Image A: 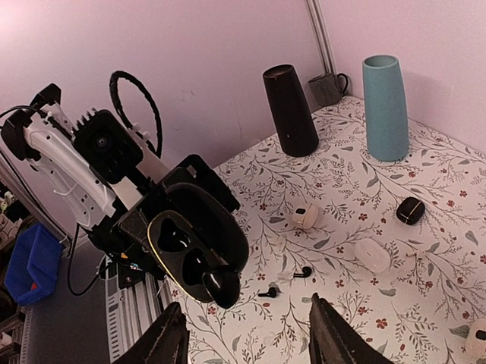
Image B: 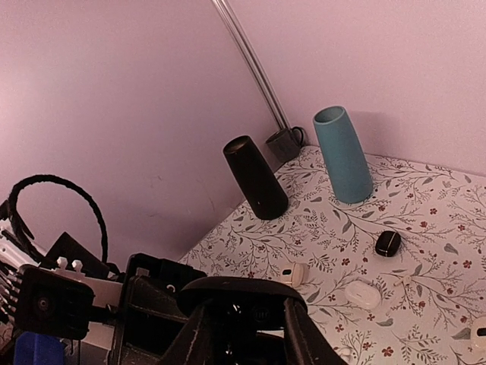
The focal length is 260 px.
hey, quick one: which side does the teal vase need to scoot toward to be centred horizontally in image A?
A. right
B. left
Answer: B. left
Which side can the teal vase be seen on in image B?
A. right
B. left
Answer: A. right
